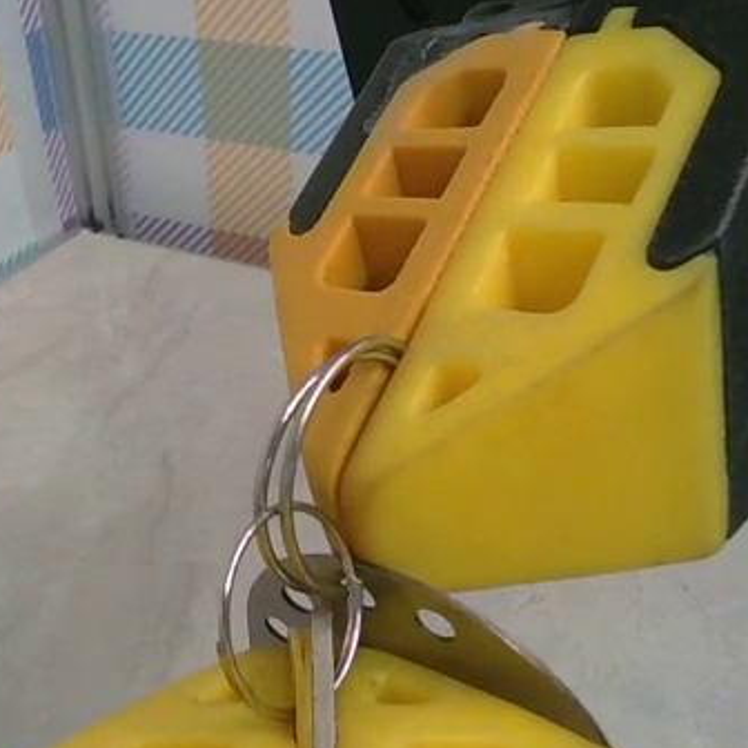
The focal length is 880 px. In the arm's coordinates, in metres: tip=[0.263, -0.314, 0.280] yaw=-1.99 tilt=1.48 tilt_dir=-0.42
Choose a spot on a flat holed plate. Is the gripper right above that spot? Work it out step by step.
Flat holed plate: pixel (421, 622)
Where the gripper would land: (317, 703)
Gap right in the picture ≈ 0.010 m
Gap up in the picture ≈ -0.003 m
Picture right, in the arm's axes = (cos(yaw), sin(yaw)) = (cos(-1.99), sin(-1.99)) = (-0.407, -0.913)
Picture up, in the arm's axes = (-sin(yaw), cos(yaw)) = (0.913, -0.407)
Move = gap right · picture right + gap up · picture up = 0.010 · (-0.407, -0.913) + (-0.003) · (0.913, -0.407) = (-0.007, -0.008) m
Goal = tip + move = (0.263, -0.314) + (-0.007, -0.008) = (0.256, -0.322) m
Length of the move = √((-0.007)² + (-0.008)²) = 0.011 m
Lined up (within 0.02 m)? 0.011 < 0.02, so yes
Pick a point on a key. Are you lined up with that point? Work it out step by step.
Key: pixel (317, 695)
Where the gripper would land: (317, 703)
Gap right in the picture ≈ 0.000 m
Gap up in the picture ≈ -0.013 m
Picture right, in the arm's axes = (cos(yaw), sin(yaw)) = (cos(-1.99), sin(-1.99)) = (-0.407, -0.913)
Picture up, in the arm's axes = (-sin(yaw), cos(yaw)) = (0.913, -0.407)
Move = gap right · picture right + gap up · picture up = 0.000 · (-0.407, -0.913) + (-0.013) · (0.913, -0.407) = (-0.012, 0.005) m
Goal = tip + move = (0.263, -0.314) + (-0.012, 0.005) = (0.251, -0.309) m
Length of the move = √((-0.012)² + 0.005²) = 0.013 m
Lined up (within 0.02 m)? 0.013 < 0.02, so yes
